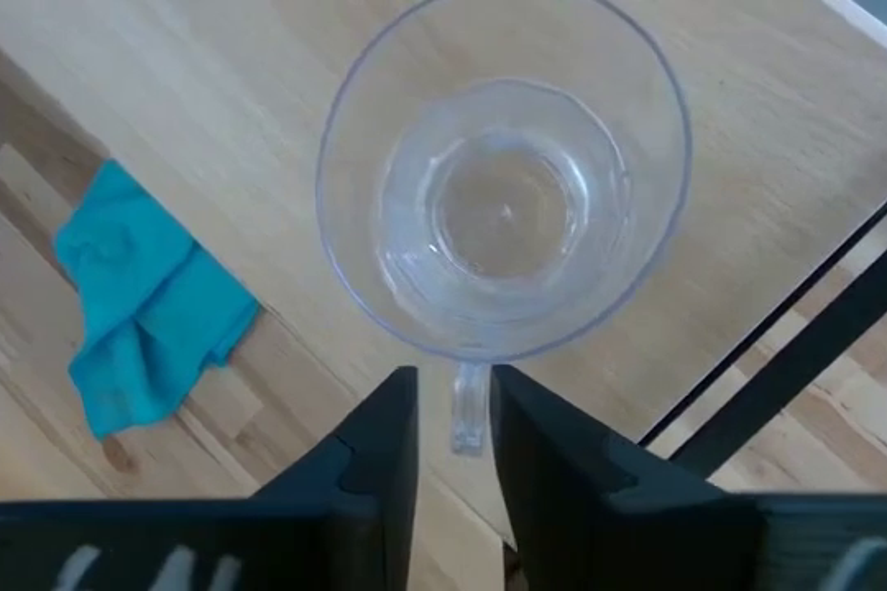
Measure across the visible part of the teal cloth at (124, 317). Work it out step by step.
Real span ≈ 13.3 cm
Edge pixels: (56, 250), (193, 385)
Span in pixels = sqrt((193 - 56)^2 + (385 - 250)^2) = 192 px
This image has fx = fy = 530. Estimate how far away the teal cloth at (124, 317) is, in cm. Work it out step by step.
Distance from the camera = focal length * real span / span in pixels = 530 * 13.3 / 192 = 36.7 cm
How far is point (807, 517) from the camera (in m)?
0.034
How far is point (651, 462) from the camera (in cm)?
6.7
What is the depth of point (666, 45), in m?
0.170
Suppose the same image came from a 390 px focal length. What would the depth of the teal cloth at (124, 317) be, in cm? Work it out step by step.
Distance from the camera = focal length * real span / span in pixels = 390 * 13.3 / 192 = 27.0 cm
